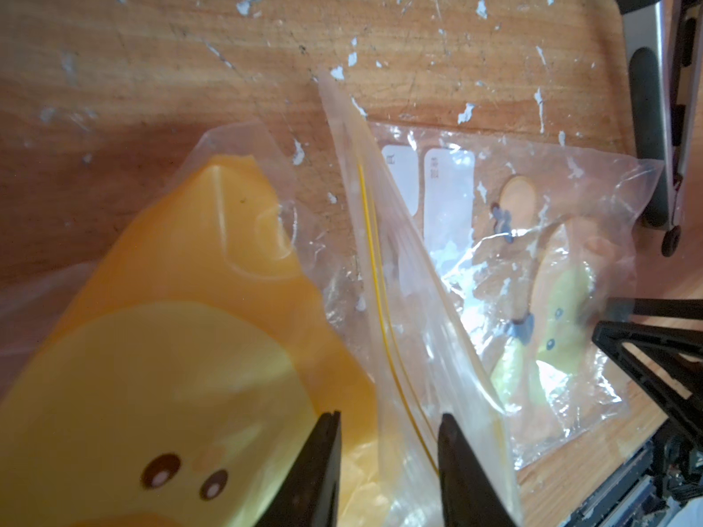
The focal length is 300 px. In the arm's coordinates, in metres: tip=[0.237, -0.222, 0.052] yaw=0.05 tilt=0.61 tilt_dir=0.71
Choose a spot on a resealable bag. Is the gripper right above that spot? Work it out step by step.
Resealable bag: pixel (466, 259)
Going straight down, the gripper lands at: (350, 380)
Offset right in the image ≈ 0.060 m
Offset up in the image ≈ 0.044 m
Image right, in the arm's axes = (cos(yaw), sin(yaw)) = (cos(0.05), sin(0.05)) = (0.999, 0.050)
Image up, in the arm's axes = (-sin(yaw), cos(yaw)) = (-0.050, 0.999)
Move = offset right × image right + offset up × image up = 0.060 × (0.999, 0.050) + 0.044 × (-0.050, 0.999) = (0.058, 0.047) m
New position = tip + move = (0.237, -0.222) + (0.058, 0.047) = (0.295, -0.175) m
Distance to move = √(0.058² + 0.047²) = 0.075 m
Lined up (within 0.02 m)? 0.075 ≥ 0.02, so no
